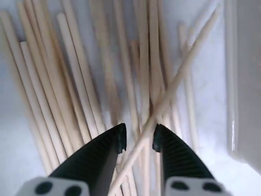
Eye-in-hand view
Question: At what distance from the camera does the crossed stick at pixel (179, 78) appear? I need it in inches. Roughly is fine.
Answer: 6 in

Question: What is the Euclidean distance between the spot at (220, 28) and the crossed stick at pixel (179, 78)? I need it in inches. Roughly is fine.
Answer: 2 in

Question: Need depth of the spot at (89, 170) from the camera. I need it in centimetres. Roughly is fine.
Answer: 8 cm

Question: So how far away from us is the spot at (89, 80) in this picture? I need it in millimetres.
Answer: 139 mm

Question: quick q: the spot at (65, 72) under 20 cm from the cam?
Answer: yes

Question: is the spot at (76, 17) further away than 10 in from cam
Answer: no

